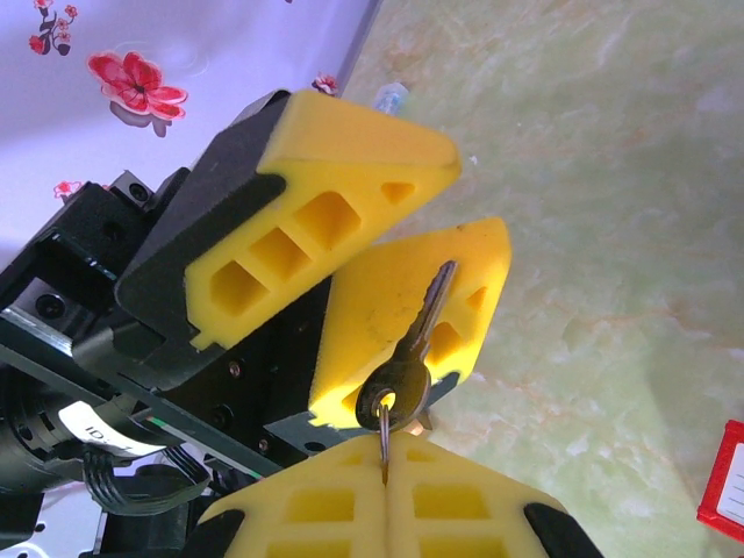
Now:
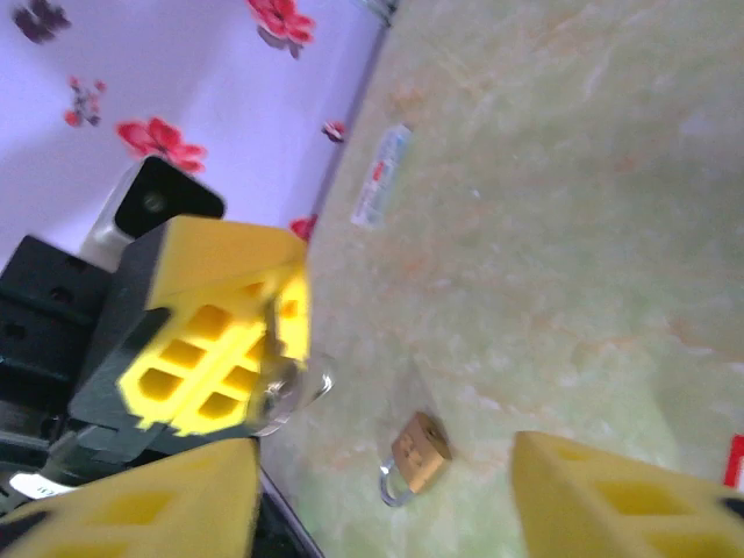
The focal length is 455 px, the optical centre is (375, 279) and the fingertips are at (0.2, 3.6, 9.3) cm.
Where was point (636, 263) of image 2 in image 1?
[638, 241]
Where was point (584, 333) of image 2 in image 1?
[578, 309]
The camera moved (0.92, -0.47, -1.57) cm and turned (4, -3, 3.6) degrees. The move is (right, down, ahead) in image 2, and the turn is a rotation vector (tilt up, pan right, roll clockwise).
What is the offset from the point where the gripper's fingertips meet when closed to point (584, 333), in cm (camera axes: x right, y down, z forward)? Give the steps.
Same point in image 1: (578, 309)
Lens distortion: small
With the camera's turn undone = (578, 309) rotated by (-4, 3, -3.6) degrees = (611, 328)
Shift in x = 611 - 584 = 27 px
Pixels from centre = 611 - 375 = 236 px
Depth = (focal length · move right - pixels from centre · move ahead) / shift = (455 · 0.92 - 236 · (-1.57)) / 27 = (418.6 - (-370.52)) / 27 = 789.12 / 27 = 29.2 cm
Right of the camera = (x - centre x) · depth / focal length = (584 - 375) · 29.2 / 455 = 13.4 cm
Down from the camera = (y - centre y) · depth / focal length = (333 - 279) · 29.2 / 455 = 3.5 cm
Offset = (right, down, depth) - fingertips = (13.4, 3.5, 29.2) - (0.2, 3.6, 9.3) = (13.2, -0.1, 19.9) cm
Would the fingertips close on that exact spot? no
